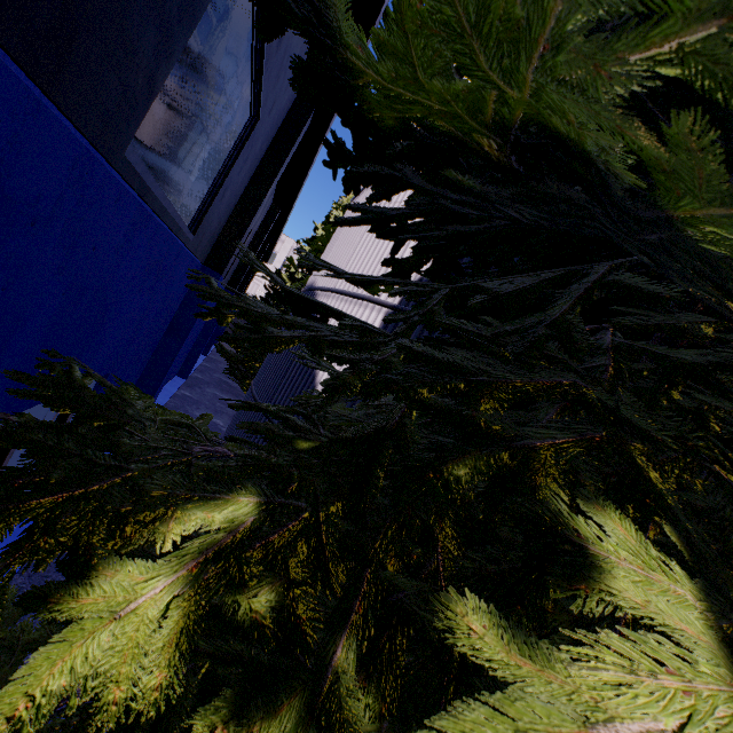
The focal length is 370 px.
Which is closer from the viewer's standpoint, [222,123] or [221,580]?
[221,580]

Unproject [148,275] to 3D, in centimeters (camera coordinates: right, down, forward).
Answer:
(-322, -134, 541)

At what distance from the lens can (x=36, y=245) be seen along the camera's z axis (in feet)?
8.48

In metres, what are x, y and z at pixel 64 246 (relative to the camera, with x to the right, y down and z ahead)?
(-2.41, -0.96, 2.93)

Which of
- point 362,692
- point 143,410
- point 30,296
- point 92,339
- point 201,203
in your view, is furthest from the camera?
point 201,203

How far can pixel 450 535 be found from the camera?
212 centimetres

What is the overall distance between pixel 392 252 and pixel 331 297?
13.4 ft

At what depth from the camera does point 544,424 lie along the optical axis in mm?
1744

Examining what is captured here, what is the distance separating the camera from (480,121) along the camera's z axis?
1.26m

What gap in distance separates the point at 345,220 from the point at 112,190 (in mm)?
2089

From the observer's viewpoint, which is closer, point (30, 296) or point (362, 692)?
point (362, 692)

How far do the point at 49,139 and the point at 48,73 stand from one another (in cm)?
38

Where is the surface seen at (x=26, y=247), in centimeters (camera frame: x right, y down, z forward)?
(-232, -81, 250)

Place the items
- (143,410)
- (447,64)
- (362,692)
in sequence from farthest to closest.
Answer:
(143,410)
(362,692)
(447,64)

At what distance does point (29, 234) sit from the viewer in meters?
2.45

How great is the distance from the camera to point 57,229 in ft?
8.95

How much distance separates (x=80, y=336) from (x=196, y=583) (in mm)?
3919

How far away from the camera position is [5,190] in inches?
81.4

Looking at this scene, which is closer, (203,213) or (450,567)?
(450,567)

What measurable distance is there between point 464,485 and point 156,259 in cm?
567

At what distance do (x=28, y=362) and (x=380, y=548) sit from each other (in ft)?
11.8

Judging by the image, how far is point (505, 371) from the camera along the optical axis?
2.13 meters

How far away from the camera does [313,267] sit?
13.4 ft
